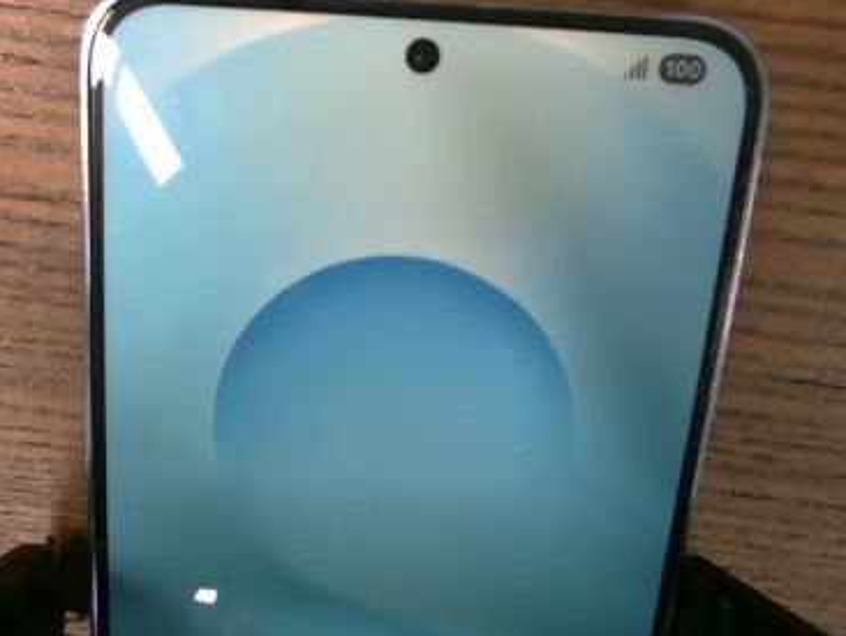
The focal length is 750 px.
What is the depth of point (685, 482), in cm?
8.9
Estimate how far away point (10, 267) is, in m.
0.090
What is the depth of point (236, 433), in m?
0.087
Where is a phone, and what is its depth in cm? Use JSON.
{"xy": [419, 190], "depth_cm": 8.0}
